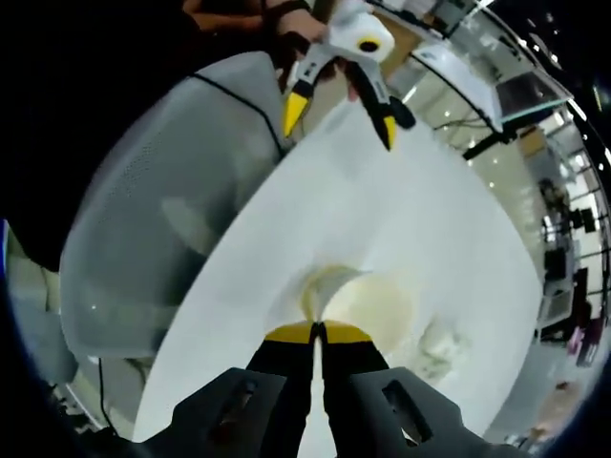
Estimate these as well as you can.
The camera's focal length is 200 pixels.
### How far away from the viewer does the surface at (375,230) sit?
Roughly 30.7 cm from the viewpoint.

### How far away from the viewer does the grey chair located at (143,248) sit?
Roughly 18.7 cm from the viewpoint.

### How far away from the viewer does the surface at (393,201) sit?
Roughly 32.5 cm from the viewpoint.

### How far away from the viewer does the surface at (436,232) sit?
Roughly 33.6 cm from the viewpoint.

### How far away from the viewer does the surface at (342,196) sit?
Roughly 30.5 cm from the viewpoint.

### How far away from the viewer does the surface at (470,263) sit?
Roughly 34.6 cm from the viewpoint.

